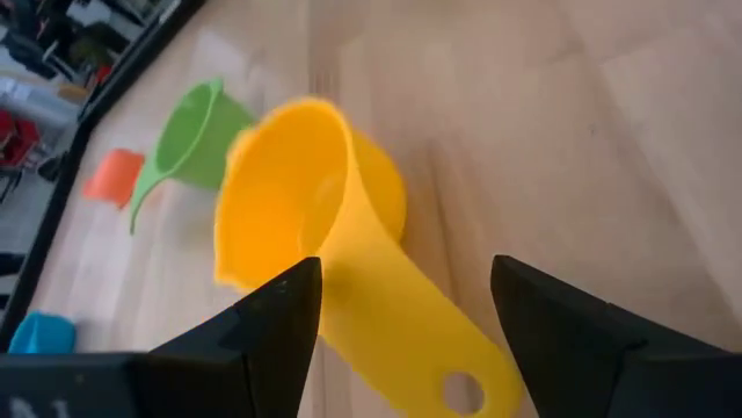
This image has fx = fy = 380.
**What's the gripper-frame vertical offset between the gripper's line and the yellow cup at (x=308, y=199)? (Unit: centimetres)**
Up by 0.1 cm

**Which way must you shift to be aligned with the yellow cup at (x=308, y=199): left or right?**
Left

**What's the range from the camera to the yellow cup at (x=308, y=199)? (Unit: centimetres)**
About 17.7 cm

